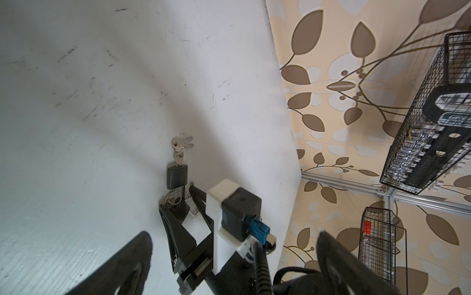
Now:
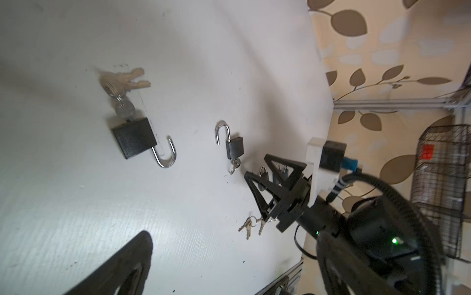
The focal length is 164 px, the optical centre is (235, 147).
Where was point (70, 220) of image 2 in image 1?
[126, 226]
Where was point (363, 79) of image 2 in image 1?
[323, 160]
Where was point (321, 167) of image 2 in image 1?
moved
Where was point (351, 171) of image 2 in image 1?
moved
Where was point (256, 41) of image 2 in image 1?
[254, 125]
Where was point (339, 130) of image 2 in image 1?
[304, 196]
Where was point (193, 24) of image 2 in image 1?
[222, 114]
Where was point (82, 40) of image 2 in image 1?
[171, 119]
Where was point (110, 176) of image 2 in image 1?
[155, 200]
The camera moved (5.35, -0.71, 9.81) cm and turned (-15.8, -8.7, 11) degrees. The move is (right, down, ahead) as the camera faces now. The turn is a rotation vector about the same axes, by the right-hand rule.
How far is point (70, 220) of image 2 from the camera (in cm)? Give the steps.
In image 1: (126, 226)
Lens distortion: small, but non-square pixels can throw off triangulation
Depth by eye ≈ 13.7 cm
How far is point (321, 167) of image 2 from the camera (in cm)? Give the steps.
In image 1: it moved, so can't triangulate
Depth by eye ≈ 22.5 cm
